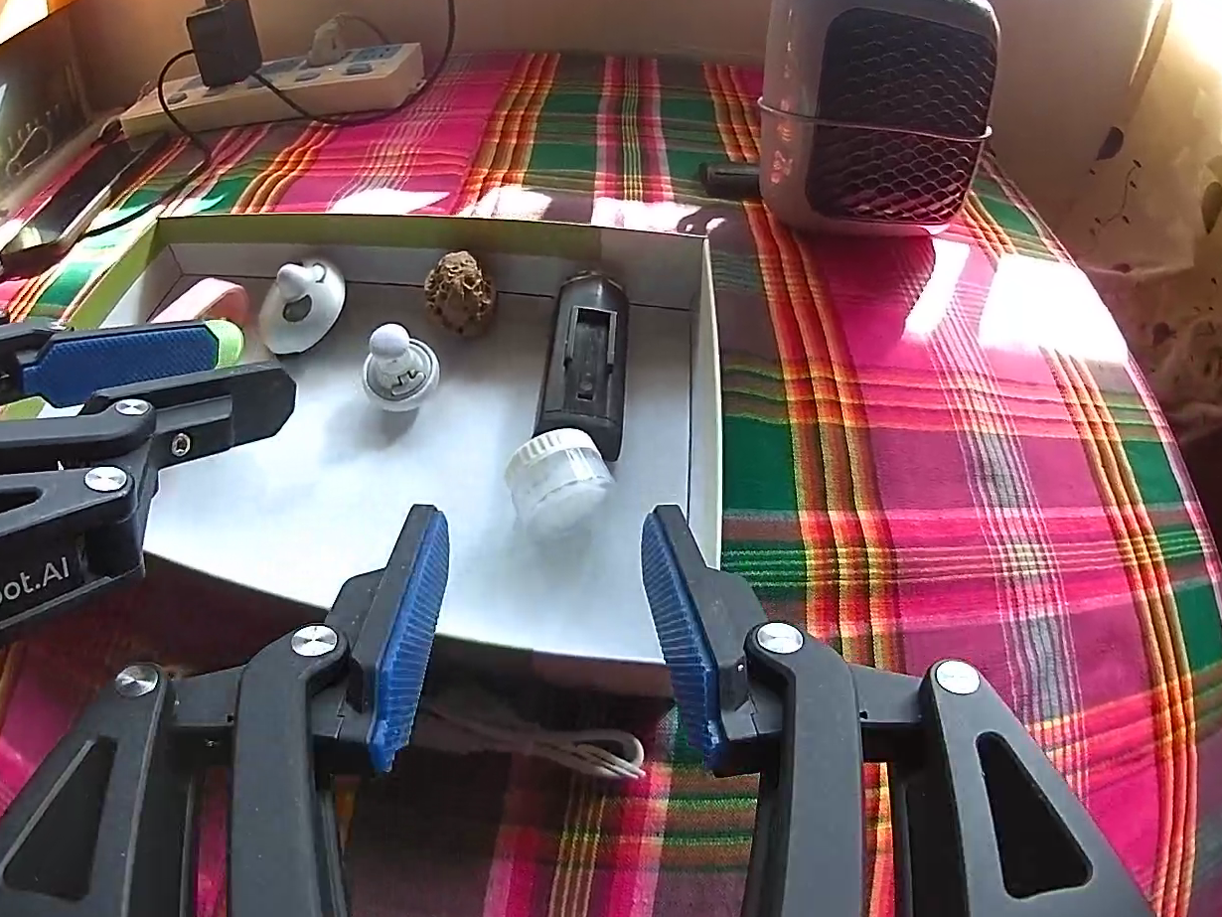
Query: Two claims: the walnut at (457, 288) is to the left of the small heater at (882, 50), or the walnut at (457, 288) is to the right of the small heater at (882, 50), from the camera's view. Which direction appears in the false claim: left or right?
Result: right
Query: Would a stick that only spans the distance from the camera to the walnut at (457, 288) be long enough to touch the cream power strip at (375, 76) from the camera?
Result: no
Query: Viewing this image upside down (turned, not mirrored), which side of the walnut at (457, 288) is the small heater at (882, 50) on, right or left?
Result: left
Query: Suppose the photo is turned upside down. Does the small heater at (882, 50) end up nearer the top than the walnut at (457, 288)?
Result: no
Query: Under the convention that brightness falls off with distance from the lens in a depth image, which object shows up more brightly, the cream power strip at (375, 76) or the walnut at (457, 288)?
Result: the walnut
